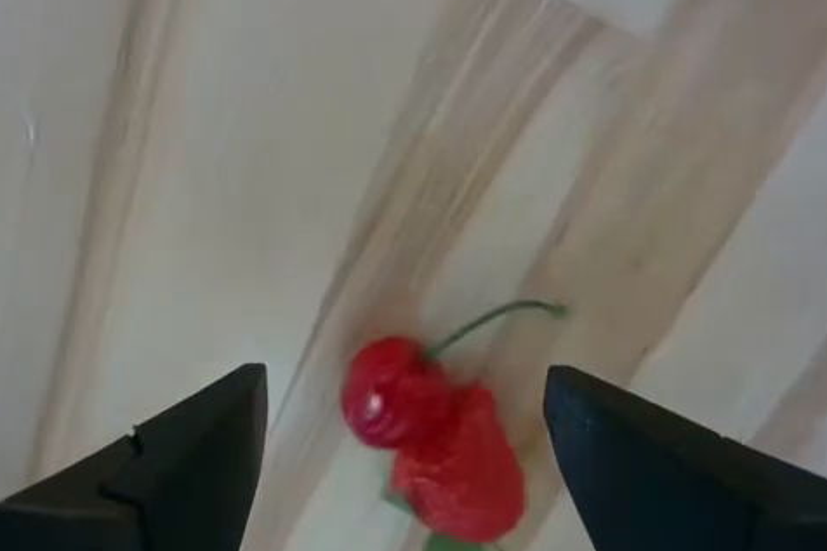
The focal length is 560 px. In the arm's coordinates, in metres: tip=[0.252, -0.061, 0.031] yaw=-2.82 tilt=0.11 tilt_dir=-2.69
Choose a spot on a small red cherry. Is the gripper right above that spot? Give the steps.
Small red cherry: at (388, 390)
Where the gripper would land: (389, 336)
Gap right in the picture ≈ -0.001 m
Gap up in the picture ≈ -0.010 m
Picture right, in the arm's axes = (cos(yaw), sin(yaw)) = (cos(-2.82), sin(-2.82)) = (-0.949, -0.316)
Picture up, in the arm's axes = (-sin(yaw), cos(yaw)) = (0.316, -0.949)
Move = gap right × picture right + gap up × picture up = -0.001 × (-0.949, -0.316) + (-0.010) × (0.316, -0.949) = (-0.002, 0.010) m
New position = tip + move = (0.252, -0.061) + (-0.002, 0.010) = (0.250, -0.051) m
Length of the move = √((-0.002)² + 0.010²) = 0.010 m
Lined up (within 0.02 m)? 0.010 < 0.02, so yes
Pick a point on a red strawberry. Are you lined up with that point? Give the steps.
Red strawberry: at (466, 468)
Where the gripper would land: (389, 336)
Gap right in the picture ≈ 0.016 m
Gap up in the picture ≈ -0.028 m
Picture right, in the arm's axes = (cos(yaw), sin(yaw)) = (cos(-2.82), sin(-2.82)) = (-0.949, -0.316)
Picture up, in the arm's axes = (-sin(yaw), cos(yaw)) = (0.316, -0.949)
Move = gap right × picture right + gap up × picture up = 0.016 × (-0.949, -0.316) + (-0.028) × (0.316, -0.949) = (-0.024, 0.022) m
New position = tip + move = (0.252, -0.061) + (-0.024, 0.022) = (0.228, -0.039) m
Length of the move = √((-0.024)² + 0.022²) = 0.033 m
Lined up (within 0.02 m)? 0.033 ≥ 0.02, so no
